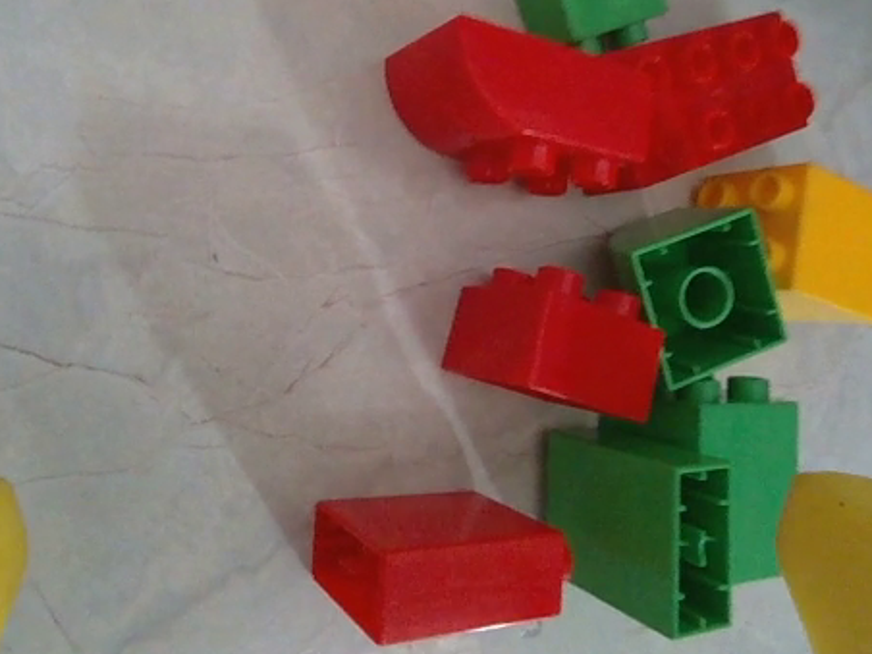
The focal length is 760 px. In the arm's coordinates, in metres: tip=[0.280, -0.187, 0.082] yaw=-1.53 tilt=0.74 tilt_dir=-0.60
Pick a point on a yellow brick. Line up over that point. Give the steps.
Yellow brick: at (832, 232)
Spot straight below the gripper: (246, 444)
Gap right in the picture ≈ 0.131 m
Gap up in the picture ≈ 0.044 m
Picture right, in the arm's axes = (cos(yaw), sin(yaw)) = (cos(-1.53), sin(-1.53)) = (0.041, -0.999)
Picture up, in the arm's axes = (-sin(yaw), cos(yaw)) = (0.999, 0.041)
Move = gap right × picture right + gap up × picture up = 0.131 × (0.041, -0.999) + 0.044 × (0.999, 0.041) = (0.049, -0.129) m
New position = tip + move = (0.280, -0.187) + (0.049, -0.129) = (0.329, -0.316) m
Length of the move = √(0.049² + (-0.129)²) = 0.138 m
Already lined up (within 0.02 m)? 0.138 ≥ 0.02, so no
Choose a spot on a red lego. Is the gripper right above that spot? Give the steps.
Red lego: at (419, 566)
Spot straight below the gripper: (246, 444)
Gap right in the picture ≈ 0.021 m
Gap up in the picture ≈ -0.018 m
Picture right, in the arm's axes = (cos(yaw), sin(yaw)) = (cos(-1.53), sin(-1.53)) = (0.041, -0.999)
Picture up, in the arm's axes = (-sin(yaw), cos(yaw)) = (0.999, 0.041)
Move = gap right × picture right + gap up × picture up = 0.021 × (0.041, -0.999) + (-0.018) × (0.999, 0.041) = (-0.017, -0.022) m
New position = tip + move = (0.280, -0.187) + (-0.017, -0.022) = (0.263, -0.209) m
Length of the move = √((-0.017)² + (-0.022)²) = 0.028 m
Lined up (within 0.02 m)? 0.028 ≥ 0.02, so no
